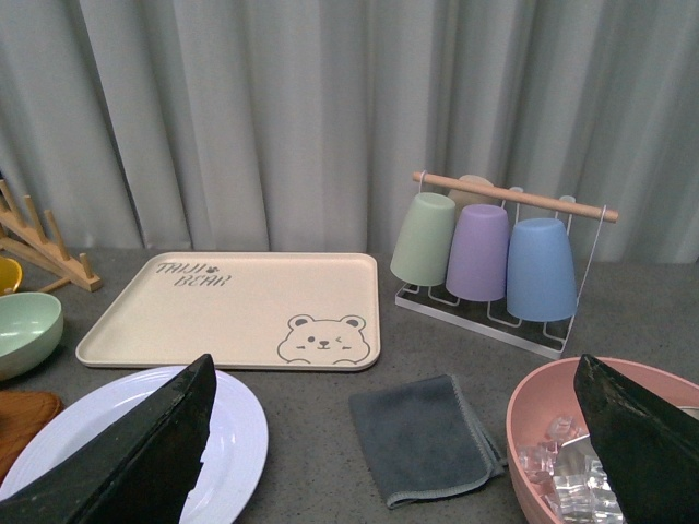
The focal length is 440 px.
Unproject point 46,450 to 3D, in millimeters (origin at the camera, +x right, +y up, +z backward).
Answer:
(-277, -168, -394)

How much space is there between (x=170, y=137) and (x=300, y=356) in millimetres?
425

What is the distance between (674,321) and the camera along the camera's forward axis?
24.00 inches

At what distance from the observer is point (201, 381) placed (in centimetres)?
9.1

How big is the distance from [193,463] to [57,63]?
744mm

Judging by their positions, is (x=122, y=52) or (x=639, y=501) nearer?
(x=639, y=501)

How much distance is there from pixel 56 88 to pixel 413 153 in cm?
54.8

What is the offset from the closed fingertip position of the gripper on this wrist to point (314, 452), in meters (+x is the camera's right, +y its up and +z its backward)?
(-0.043, -0.160, -0.326)

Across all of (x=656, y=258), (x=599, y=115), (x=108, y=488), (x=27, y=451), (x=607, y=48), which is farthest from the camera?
(x=656, y=258)

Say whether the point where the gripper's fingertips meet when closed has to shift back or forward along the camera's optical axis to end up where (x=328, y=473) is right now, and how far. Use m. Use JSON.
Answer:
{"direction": "forward", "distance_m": 0.306}

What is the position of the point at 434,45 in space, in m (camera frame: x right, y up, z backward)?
(0.119, 0.314, -0.610)

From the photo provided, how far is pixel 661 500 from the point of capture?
7.7 cm

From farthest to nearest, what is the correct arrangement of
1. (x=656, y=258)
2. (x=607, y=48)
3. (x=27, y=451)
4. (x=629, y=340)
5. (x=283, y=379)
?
(x=656, y=258) → (x=607, y=48) → (x=629, y=340) → (x=283, y=379) → (x=27, y=451)

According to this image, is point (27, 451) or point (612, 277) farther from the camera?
point (612, 277)

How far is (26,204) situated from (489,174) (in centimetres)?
73.8

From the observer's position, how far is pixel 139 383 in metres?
0.463

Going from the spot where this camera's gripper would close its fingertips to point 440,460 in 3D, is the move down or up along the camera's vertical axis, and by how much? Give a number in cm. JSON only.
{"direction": "down", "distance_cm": 16.0}

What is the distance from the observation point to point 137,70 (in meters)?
0.620

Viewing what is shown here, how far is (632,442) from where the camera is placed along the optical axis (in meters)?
0.082

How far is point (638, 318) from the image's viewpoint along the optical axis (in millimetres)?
618

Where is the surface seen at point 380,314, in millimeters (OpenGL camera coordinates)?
(45, -69, -630)

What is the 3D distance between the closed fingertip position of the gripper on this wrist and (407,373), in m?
0.440

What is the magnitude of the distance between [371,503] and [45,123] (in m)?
0.713

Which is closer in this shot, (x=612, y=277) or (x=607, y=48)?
(x=607, y=48)

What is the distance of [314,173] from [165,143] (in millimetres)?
242

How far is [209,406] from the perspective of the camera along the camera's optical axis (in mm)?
96

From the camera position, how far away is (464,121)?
69.5 cm
